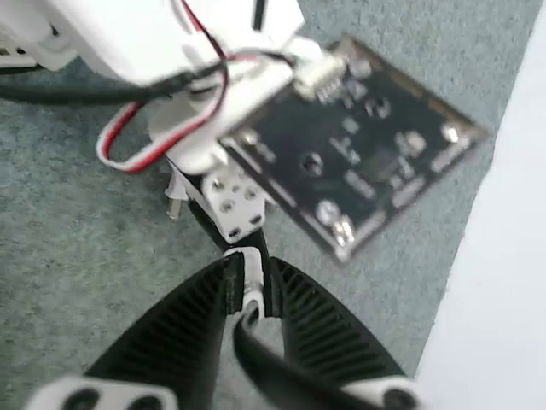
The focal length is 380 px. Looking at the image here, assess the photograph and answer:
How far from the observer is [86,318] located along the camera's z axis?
281mm

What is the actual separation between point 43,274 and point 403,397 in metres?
0.264

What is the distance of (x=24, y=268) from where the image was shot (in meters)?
0.256

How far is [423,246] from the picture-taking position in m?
0.470

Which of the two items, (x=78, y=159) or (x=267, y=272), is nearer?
(x=267, y=272)

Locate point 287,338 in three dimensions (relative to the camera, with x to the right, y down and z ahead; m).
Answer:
(0.002, 0.034, 0.098)

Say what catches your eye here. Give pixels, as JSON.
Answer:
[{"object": "white two-prong plug", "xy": [248, 280]}]

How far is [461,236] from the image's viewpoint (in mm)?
508

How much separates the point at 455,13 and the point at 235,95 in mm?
430

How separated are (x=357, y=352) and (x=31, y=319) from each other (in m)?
0.259

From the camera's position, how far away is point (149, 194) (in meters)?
0.291

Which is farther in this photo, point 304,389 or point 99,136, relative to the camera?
point 99,136

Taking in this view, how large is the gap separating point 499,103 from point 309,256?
0.348 m

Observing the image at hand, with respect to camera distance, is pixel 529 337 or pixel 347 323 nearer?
pixel 347 323

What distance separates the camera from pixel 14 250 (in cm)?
25.1

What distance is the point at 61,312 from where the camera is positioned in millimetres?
272

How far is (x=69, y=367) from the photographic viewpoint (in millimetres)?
280

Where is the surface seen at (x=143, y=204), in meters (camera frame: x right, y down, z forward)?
(-0.103, -0.001, 0.289)
